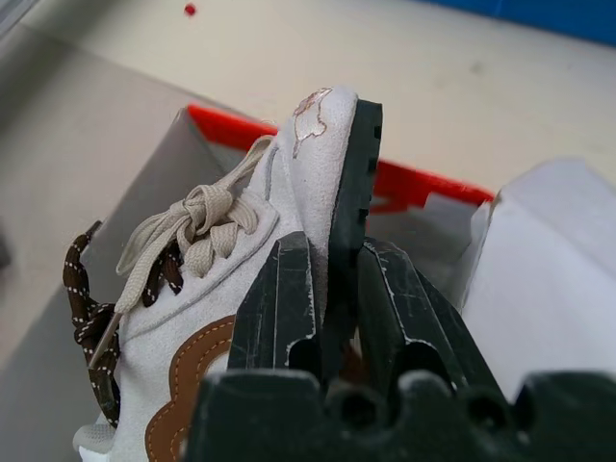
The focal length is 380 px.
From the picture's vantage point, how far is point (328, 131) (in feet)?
0.372

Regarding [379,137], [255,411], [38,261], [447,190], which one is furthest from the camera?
[38,261]

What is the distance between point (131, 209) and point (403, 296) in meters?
0.145

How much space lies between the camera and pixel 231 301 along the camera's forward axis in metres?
0.115

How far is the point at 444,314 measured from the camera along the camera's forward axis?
0.070 m

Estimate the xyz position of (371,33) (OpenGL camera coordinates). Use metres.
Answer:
(0.053, 0.157, -0.304)

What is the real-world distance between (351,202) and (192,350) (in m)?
0.065

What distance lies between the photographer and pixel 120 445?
0.397 feet

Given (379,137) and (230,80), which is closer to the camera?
(379,137)

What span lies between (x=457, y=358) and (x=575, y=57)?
0.290m

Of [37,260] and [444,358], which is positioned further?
[37,260]

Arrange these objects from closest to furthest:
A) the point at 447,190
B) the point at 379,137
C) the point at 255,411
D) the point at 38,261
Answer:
the point at 255,411 < the point at 379,137 < the point at 447,190 < the point at 38,261

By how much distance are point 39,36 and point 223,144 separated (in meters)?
0.314

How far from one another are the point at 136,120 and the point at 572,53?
0.324m

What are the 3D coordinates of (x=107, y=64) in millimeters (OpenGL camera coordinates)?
(-178, 149, -340)

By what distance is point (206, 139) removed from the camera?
7.96 inches

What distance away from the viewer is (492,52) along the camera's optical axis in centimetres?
27.4

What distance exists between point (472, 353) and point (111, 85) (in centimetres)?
35.9

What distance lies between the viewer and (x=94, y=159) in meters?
0.291

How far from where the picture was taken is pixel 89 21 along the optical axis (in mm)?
372

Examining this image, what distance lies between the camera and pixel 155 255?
0.125 m

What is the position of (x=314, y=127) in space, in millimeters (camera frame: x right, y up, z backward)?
(3, 31, -117)

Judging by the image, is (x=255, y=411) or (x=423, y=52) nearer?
(x=255, y=411)
